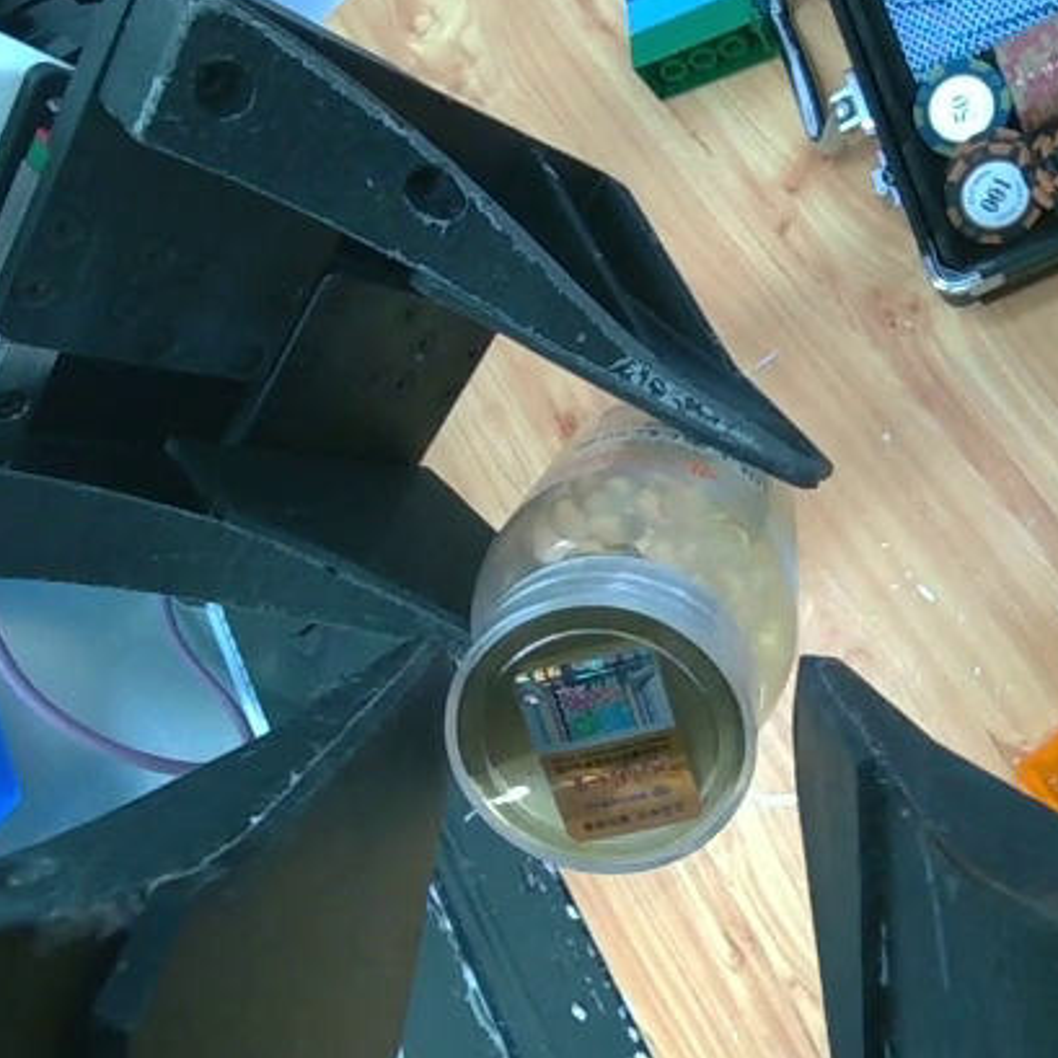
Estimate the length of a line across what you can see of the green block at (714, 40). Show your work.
Physical size ≈ 6.5 cm
Edge pixels: (638, 71), (765, 20)
Apparent size = √((765 − 638)² + (71 − 20)²) = 137 px
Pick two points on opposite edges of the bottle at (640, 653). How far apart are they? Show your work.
Physical size ≈ 4.2 cm
Edge pixels: (476, 592), (771, 702)
Apparent size = √((771 − 476)² + (702 − 592)²) = 315 px
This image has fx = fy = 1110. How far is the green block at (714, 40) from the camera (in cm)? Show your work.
Depth = focal length × physical size ÷ apparent size = 1110 × 6.5 ÷ 137 = 52.7 cm
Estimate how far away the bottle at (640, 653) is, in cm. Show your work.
Depth = focal length × physical size ÷ apparent size = 1110 × 4.2 ÷ 315 = 14.8 cm
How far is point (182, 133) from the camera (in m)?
0.147
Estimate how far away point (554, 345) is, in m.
0.177
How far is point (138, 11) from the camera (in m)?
0.143
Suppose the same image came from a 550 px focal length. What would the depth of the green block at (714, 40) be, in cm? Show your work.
Depth = focal length × physical size ÷ apparent size = 550 × 6.5 ÷ 137 = 26.1 cm
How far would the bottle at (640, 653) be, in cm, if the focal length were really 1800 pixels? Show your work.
Depth = focal length × physical size ÷ apparent size = 1800 × 4.2 ÷ 315 = 24.0 cm
